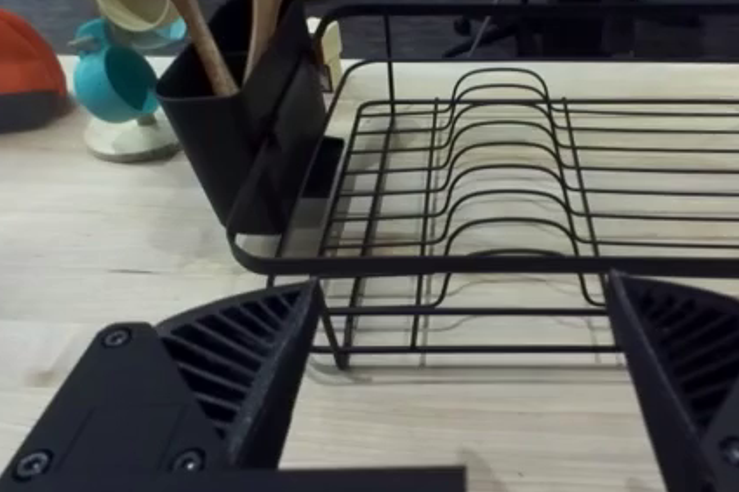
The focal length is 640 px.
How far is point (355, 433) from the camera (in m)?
0.320
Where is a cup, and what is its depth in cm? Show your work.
Position in the image: (113, 73)
Opposite edges: (83, 106), (134, 51)
Span in pixels = √((134 - 83)² + (106 - 51)²) = 75 px
Physical span ≈ 5.7 cm
Distance from the camera = focal length · physical span / span in pixels = 640 · 5.7 / 75 = 48.6 cm
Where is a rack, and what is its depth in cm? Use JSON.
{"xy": [520, 186], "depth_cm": 47.3}
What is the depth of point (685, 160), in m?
0.495
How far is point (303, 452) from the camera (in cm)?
31.3
